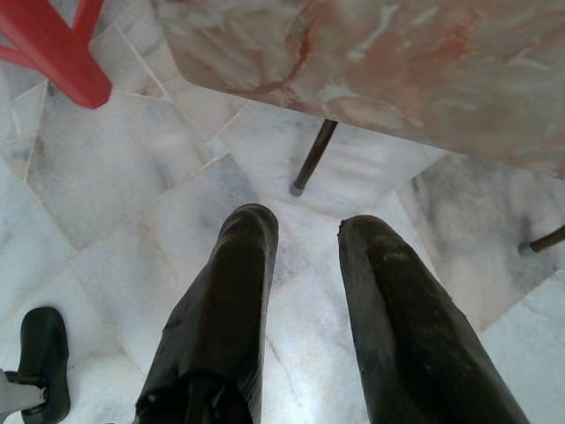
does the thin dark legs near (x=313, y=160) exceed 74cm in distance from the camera No
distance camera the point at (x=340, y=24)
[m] 0.277m
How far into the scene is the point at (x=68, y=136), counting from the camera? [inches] 27.2in
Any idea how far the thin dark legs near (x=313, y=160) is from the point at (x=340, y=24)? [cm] 31.5cm
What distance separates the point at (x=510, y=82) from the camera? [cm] 29.5cm
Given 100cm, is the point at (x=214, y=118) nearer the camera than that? Yes
